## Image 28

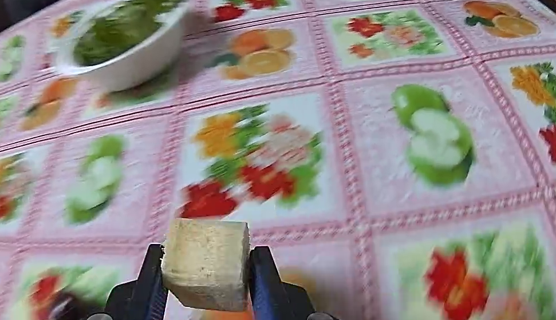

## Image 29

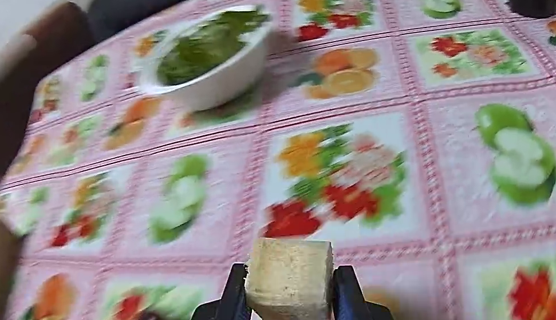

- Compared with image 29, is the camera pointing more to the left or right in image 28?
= right
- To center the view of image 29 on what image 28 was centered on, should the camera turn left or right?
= right
